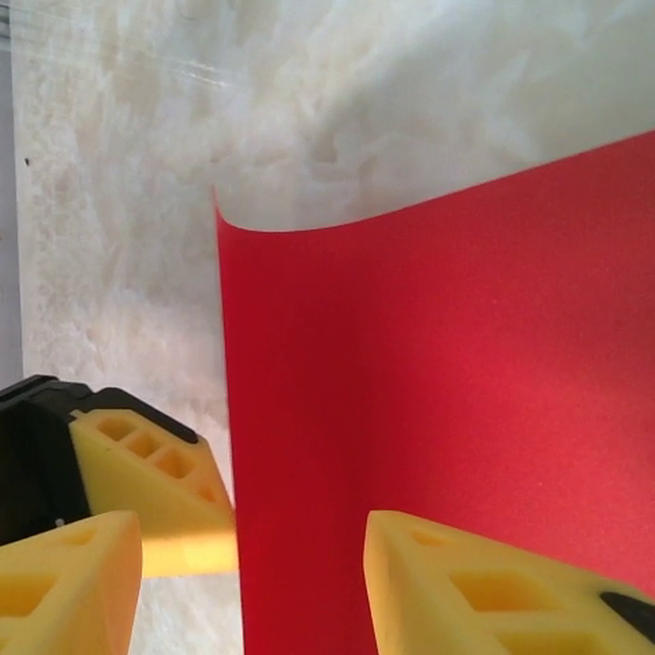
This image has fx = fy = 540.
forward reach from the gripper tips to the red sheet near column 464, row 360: 5 cm
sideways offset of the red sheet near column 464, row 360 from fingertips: right by 6 cm
